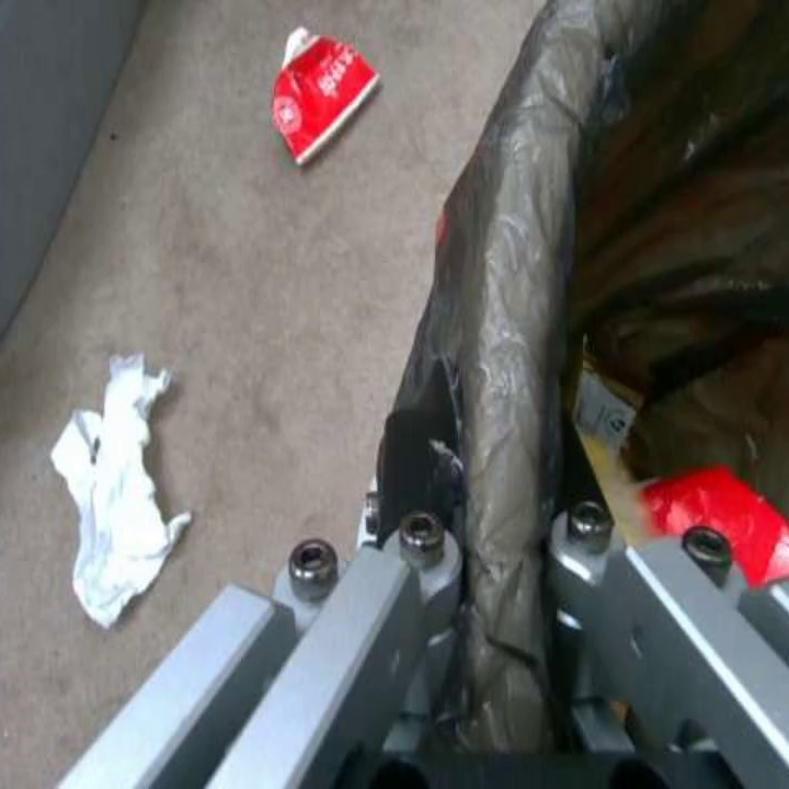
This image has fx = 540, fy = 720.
> The red carton located at x=321, y=91 length? Measure in cm. Answer in a sentence.
That's around 15.4 centimeters.
> Range to the red carton located at x=321, y=91? Measure in cm. Answer in a sentence.
It's about 72.3 centimeters away.
